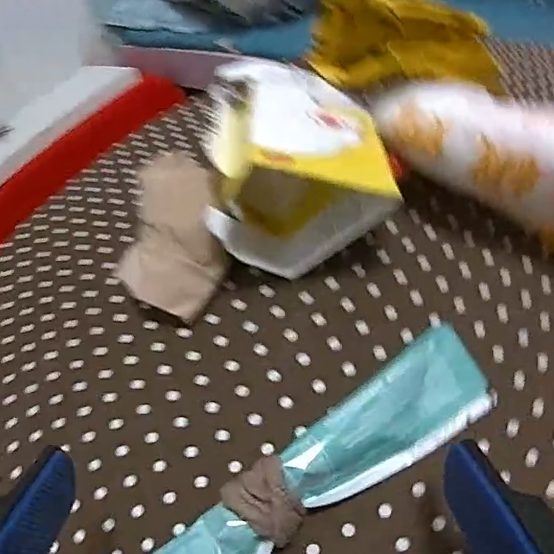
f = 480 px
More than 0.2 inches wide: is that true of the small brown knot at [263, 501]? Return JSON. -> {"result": true}
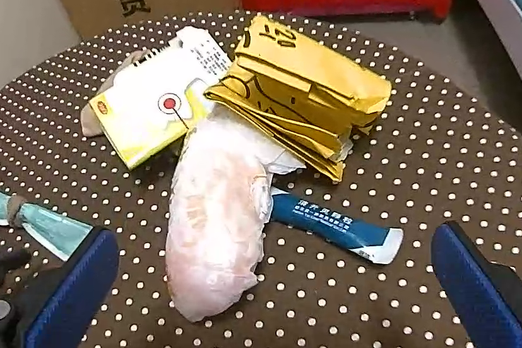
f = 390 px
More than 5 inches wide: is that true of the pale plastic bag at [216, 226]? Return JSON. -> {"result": false}
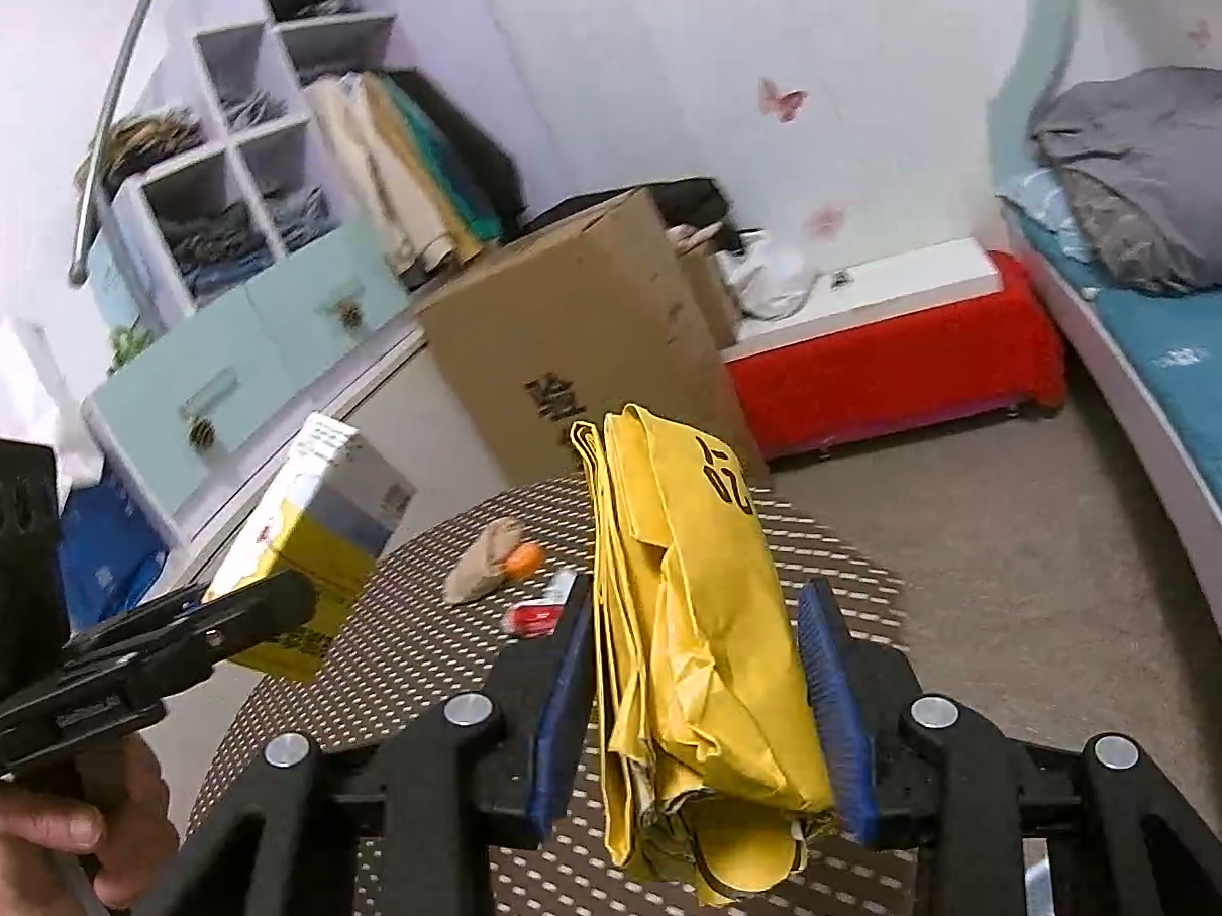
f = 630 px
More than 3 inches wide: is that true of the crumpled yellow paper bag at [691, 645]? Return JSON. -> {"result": false}
